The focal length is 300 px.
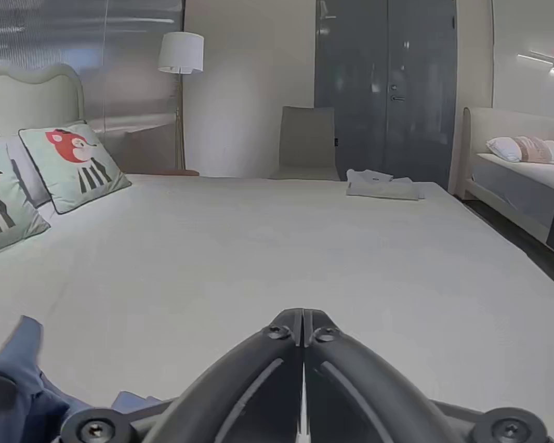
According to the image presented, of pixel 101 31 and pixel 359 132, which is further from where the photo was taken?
pixel 359 132

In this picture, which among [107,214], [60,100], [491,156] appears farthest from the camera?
[491,156]

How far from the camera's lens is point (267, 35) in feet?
8.125

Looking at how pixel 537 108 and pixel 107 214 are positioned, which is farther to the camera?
pixel 537 108

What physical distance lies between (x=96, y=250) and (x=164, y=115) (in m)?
2.213

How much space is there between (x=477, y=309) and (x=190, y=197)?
1001 mm

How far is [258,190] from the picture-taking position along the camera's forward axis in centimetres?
121.2

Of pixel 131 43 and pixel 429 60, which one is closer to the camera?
pixel 131 43

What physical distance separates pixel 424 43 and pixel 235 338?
9.932 ft

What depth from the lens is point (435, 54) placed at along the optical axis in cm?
229.0

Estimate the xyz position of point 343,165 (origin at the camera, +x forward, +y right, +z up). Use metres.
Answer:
(2.845, 0.657, 0.557)

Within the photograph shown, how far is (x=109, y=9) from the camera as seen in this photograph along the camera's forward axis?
1530mm

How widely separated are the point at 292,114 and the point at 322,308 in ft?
5.610

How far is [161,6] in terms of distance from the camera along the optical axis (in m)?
2.118

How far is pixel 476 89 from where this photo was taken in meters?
2.330

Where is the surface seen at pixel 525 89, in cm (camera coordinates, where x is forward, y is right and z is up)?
(216.3, 264.4, 134.1)

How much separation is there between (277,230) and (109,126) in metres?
1.719

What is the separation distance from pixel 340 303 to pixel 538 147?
2.767 metres

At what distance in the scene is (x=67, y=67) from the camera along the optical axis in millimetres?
1283

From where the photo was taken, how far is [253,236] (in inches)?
31.10

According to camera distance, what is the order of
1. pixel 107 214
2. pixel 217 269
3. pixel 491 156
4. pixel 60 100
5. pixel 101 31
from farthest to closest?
pixel 491 156
pixel 101 31
pixel 60 100
pixel 107 214
pixel 217 269

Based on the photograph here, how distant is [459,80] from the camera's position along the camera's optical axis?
2.336 meters

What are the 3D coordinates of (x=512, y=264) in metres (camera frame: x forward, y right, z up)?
(0.557, 0.556, -0.123)
